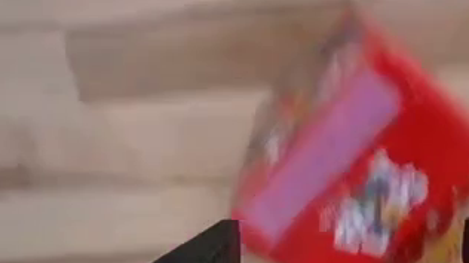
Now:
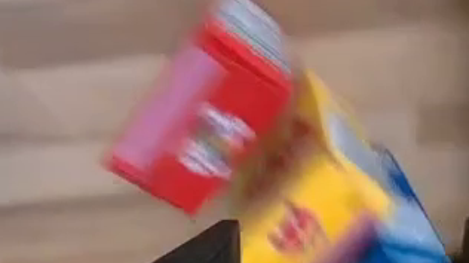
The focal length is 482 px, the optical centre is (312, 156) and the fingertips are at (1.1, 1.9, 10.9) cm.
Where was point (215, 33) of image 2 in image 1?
[395, 56]
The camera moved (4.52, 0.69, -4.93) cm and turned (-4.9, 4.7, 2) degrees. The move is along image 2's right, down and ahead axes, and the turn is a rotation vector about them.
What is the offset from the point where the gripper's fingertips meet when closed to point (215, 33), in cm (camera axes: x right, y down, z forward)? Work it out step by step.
Same point in image 1: (395, 56)
Lens distortion: small
Without the rotation = (395, 56) rotated by (4.9, -4.7, -2) degrees = (352, 11)
Parallax in x = 352 - 215 = 137 px
Pixels from centre = 352 - 312 = 40 px
Depth = (focal length · move right - pixels from centre · move ahead) / parallax = (482 · 4.52 - 40 · (-4.93)) / 137 = (2178.64 - (-197.2)) / 137 = 2375.84 / 137 = 17.3 cm
Right of the camera = (x - centre x) · depth / focal length = (215 - 312) · 17.3 / 482 = -3.5 cm
Down from the camera = (y - centre y) · depth / focal length = (33 - 156) · 17.3 / 482 = -4.4 cm
From the fingertips = (right, down, depth) - fingertips = (-3.5, -4.4, 17.3) - (1.1, 1.9, 10.9) = (-4.6, -6.3, 6.4) cm
Would closing now pinch that exact spot? no
